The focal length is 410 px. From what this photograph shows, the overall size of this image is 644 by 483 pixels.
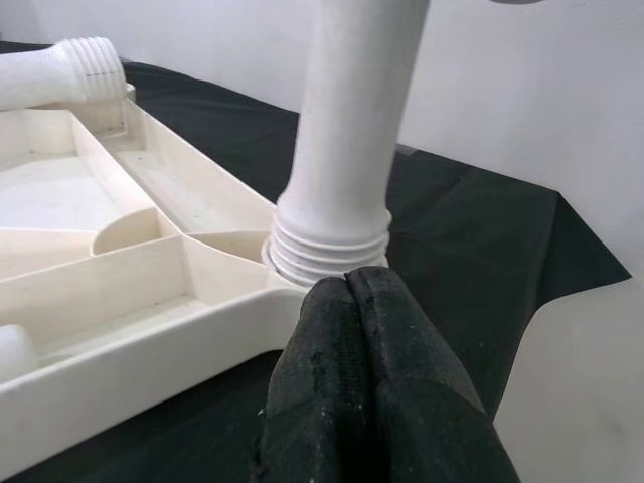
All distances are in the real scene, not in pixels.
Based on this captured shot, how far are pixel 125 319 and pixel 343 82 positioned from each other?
143 mm

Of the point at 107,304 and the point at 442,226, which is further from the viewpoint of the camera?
the point at 442,226

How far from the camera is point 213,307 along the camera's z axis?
14.9 centimetres

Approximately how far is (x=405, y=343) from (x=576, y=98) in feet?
1.28

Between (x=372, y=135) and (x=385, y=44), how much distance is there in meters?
0.03

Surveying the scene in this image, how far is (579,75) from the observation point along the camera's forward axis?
0.35 meters

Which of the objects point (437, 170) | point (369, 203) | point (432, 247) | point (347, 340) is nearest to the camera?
point (347, 340)

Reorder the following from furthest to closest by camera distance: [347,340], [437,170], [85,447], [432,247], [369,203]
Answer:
[437,170], [432,247], [369,203], [85,447], [347,340]

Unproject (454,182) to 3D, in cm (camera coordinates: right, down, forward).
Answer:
(12.2, -5.6, 39.0)

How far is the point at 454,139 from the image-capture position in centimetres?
43.1

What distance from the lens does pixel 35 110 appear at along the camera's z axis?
0.998 ft

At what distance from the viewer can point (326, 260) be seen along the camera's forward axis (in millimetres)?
177

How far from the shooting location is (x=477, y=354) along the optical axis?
0.21 meters

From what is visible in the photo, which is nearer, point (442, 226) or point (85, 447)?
point (85, 447)

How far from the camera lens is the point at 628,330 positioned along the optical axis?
411 mm

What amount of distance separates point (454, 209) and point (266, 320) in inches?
8.96

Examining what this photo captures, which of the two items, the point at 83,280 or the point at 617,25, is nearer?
the point at 83,280

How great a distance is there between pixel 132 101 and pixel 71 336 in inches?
9.96

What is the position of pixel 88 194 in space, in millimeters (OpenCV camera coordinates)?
(-169, -33, 291)

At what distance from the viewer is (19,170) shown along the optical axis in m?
0.30

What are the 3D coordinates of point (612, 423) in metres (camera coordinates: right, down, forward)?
(0.322, 0.204, 0.462)

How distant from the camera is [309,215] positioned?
6.86 inches

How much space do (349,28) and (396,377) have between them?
12.6 centimetres
